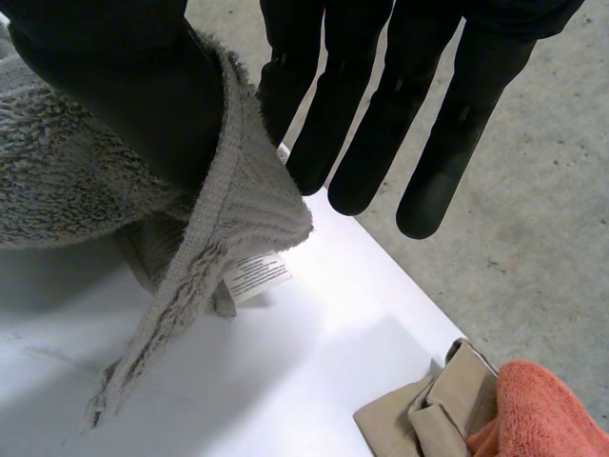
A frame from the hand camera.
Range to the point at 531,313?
54.3 cm.
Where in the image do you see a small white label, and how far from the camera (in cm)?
254,274, 29.5 cm
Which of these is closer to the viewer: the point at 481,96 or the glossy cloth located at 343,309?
No glossy cloth in this image.
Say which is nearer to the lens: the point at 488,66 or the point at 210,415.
The point at 488,66.
